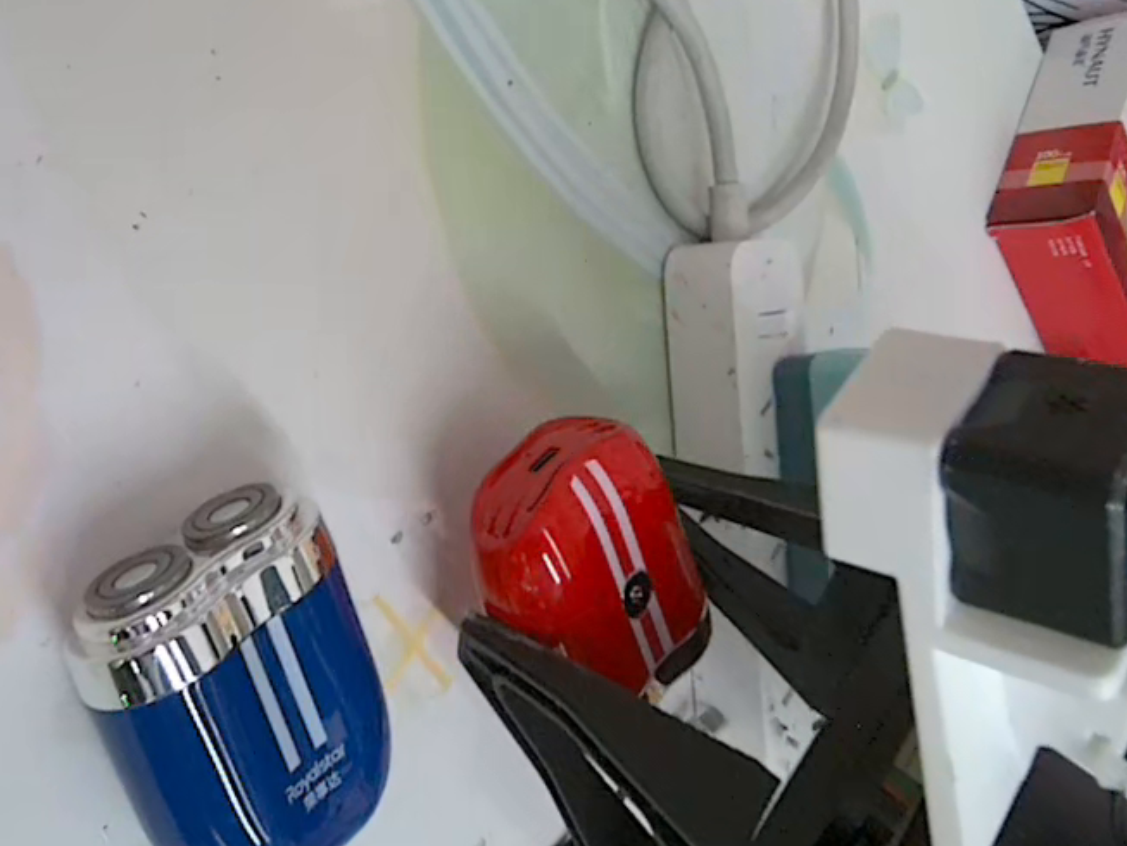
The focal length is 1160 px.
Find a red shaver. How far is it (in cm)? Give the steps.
Pixel: (584, 537)
Edge pixels: (482, 482), (708, 601)
Size in the image = √((708 - 482)² + (601 - 482)²) = 255 px
Physical size ≈ 6.3 cm
Distance from the camera = focal length · physical size / size in the image = 1160 · 6.3 / 255 = 28.7 cm
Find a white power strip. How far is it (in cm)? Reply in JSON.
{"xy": [727, 339], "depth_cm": 34.6}
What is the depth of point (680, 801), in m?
0.235
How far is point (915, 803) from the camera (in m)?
0.223
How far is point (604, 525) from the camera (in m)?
0.270
